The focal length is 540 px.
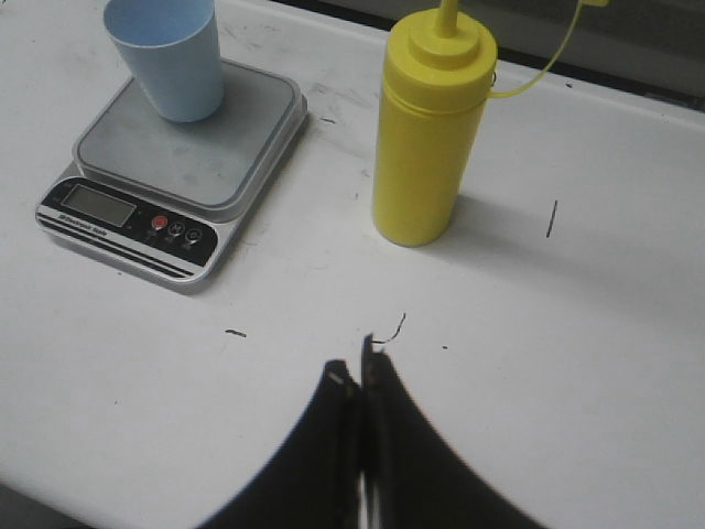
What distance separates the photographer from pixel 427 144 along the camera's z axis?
1.036 feet

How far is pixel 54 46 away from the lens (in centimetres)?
53.1

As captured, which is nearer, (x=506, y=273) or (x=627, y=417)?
(x=627, y=417)

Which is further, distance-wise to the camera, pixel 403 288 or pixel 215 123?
pixel 215 123

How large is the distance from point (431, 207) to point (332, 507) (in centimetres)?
32.6

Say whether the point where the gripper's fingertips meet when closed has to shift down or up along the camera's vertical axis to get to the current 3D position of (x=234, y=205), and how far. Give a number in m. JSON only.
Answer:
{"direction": "up", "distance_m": 0.066}

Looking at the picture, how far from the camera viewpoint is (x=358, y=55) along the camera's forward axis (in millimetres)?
530

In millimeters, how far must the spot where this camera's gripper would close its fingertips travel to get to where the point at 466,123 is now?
226

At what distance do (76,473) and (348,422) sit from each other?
1.052 feet

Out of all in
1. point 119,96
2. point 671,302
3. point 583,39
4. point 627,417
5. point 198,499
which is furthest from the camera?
point 583,39

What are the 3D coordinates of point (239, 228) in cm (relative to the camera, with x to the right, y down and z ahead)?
(-8.6, -1.8, 42.7)

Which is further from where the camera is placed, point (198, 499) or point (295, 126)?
point (295, 126)

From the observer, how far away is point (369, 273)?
0.411 metres

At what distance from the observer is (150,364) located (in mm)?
373

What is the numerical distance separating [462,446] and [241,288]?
0.617 ft

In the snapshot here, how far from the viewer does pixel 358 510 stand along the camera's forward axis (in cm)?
9.3

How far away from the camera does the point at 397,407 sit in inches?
3.52

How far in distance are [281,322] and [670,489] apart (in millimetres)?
270

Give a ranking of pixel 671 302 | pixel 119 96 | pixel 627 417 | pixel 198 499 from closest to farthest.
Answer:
1. pixel 198 499
2. pixel 627 417
3. pixel 671 302
4. pixel 119 96

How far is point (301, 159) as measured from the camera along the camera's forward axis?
0.463m

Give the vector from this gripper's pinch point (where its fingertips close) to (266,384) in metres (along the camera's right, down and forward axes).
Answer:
(-0.059, 0.058, 0.251)

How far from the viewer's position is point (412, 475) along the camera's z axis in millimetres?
71

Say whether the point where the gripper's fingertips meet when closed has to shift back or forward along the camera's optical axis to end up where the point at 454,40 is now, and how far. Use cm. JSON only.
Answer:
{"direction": "forward", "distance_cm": 16.5}

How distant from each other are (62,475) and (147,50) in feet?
0.892

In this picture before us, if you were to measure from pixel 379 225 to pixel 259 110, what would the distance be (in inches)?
5.34

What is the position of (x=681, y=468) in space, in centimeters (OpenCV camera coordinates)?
(20.9, 13.6, 34.3)

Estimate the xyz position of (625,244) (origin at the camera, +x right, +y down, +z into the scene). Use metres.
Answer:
(0.216, -0.006, 0.427)
